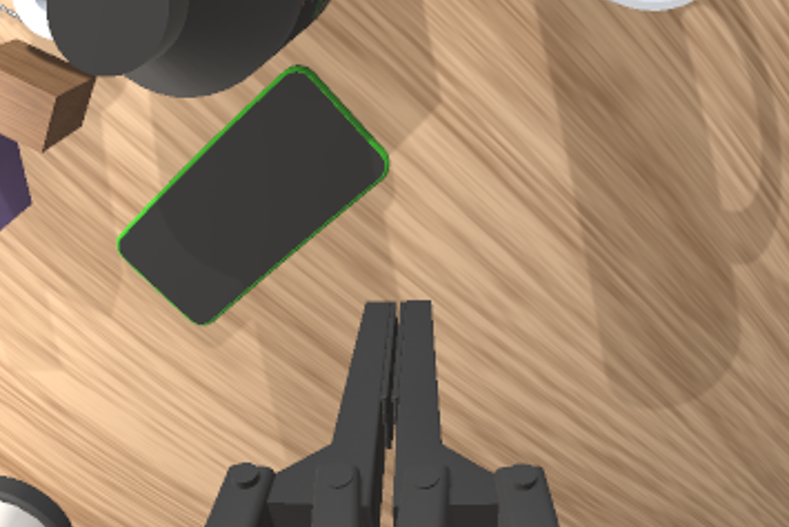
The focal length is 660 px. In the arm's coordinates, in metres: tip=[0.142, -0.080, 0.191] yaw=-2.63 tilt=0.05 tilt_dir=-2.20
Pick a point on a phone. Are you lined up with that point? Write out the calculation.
Phone: at (254, 196)
Going straight down, the gripper lands at: (403, 118)
Gap right in the image: about -0.076 m
Gap up in the image: about -0.034 m
Image right, in the arm's axes = (cos(yaw), sin(yaw)) = (cos(-2.63), sin(-2.63)) = (-0.872, -0.490)
Image up, in the arm's axes = (-sin(yaw), cos(yaw)) = (0.490, -0.872)
Move = gap right * image right + gap up * image up = -0.076 * (-0.872, -0.490) + (-0.034) * (0.490, -0.872) = (0.050, 0.067) m
Goal = tip + move = (0.142, -0.080) + (0.050, 0.067) = (0.192, -0.013) m
Distance to move = sqrt(0.050^2 + 0.067^2) = 0.084 m
Lined up (within 0.02 m)? 0.084 >= 0.02, so no
